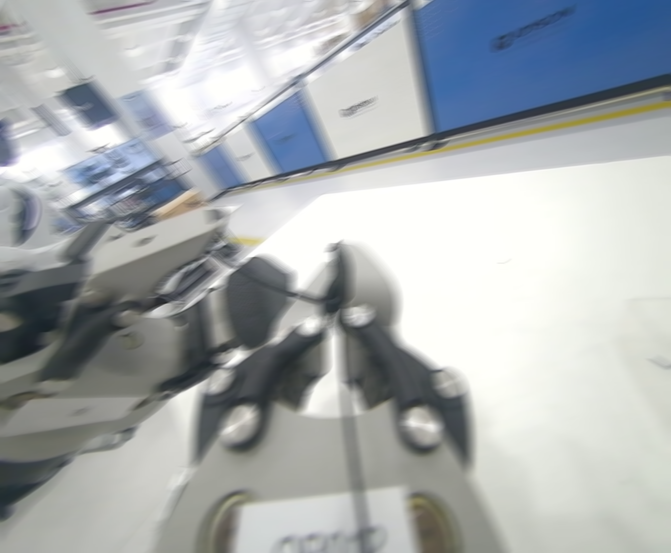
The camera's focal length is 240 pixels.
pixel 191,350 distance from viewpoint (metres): 0.11
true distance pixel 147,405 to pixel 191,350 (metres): 0.04
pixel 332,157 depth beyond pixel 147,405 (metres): 2.66
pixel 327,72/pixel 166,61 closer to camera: pixel 327,72
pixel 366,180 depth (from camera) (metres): 2.22
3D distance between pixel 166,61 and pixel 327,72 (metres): 3.89
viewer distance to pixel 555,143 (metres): 1.42
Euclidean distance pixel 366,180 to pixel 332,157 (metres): 0.81
